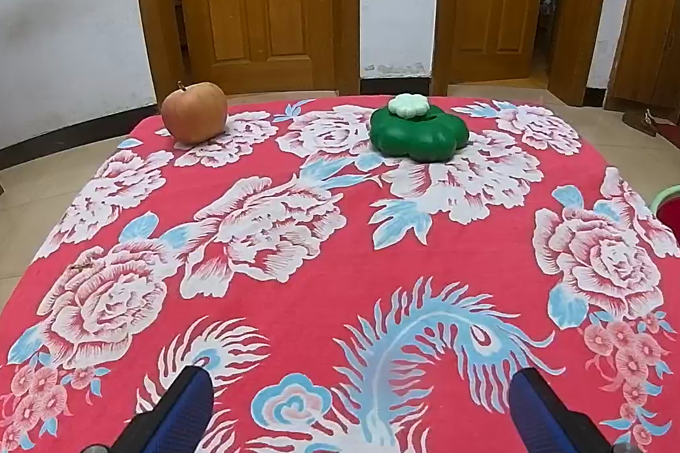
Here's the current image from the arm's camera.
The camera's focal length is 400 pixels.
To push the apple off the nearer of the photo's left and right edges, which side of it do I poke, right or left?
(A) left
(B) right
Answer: (B)
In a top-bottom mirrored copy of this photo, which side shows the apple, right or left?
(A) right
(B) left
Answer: (B)
